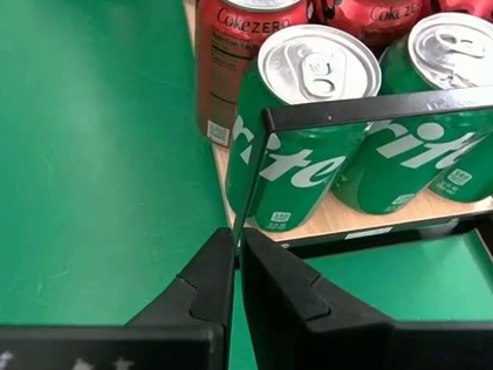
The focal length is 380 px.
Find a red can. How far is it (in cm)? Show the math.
Location: (369, 5)
Edge pixels: (315, 11), (420, 11)
Size in pixels = 420 - 315 = 105 px
Physical size ≈ 5.6 cm
Depth = focal length * physical size / size in pixels = 380 * 5.6 / 105 = 20.3 cm
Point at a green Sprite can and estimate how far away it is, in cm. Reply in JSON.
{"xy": [315, 66], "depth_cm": 16.6}
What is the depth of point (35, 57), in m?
0.390
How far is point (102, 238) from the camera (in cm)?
29.9
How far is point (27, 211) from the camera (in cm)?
30.8
